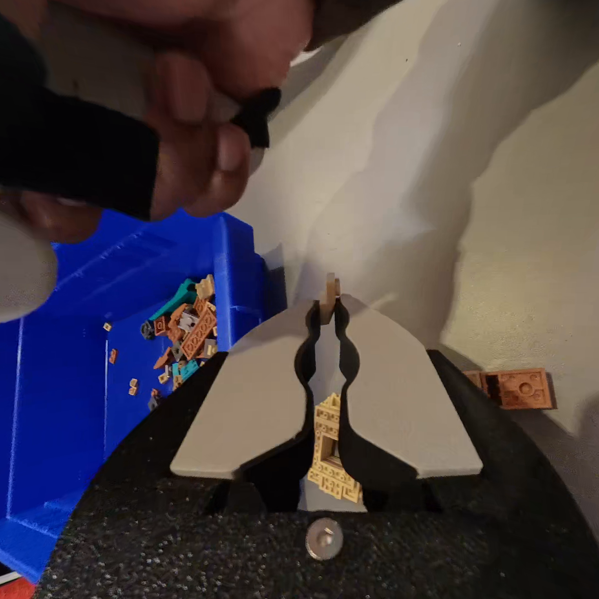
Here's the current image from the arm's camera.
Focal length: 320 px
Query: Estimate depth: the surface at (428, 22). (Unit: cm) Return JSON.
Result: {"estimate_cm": 20.0}
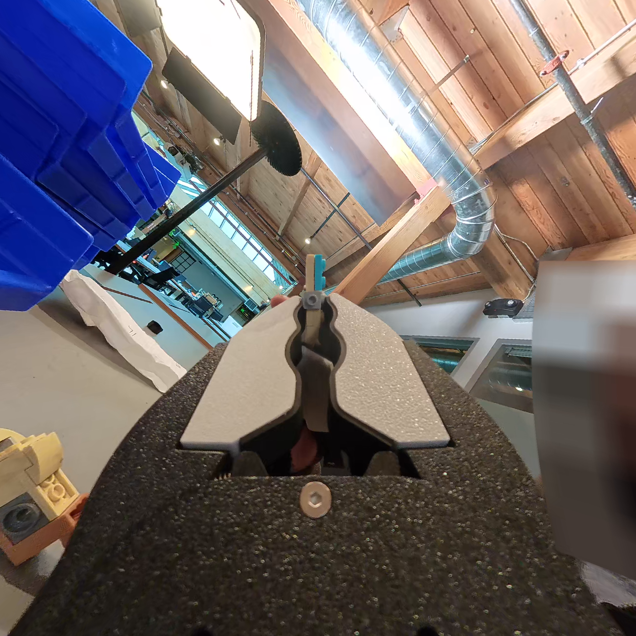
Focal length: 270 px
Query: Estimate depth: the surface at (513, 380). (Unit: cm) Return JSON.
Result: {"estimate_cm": 212.0}
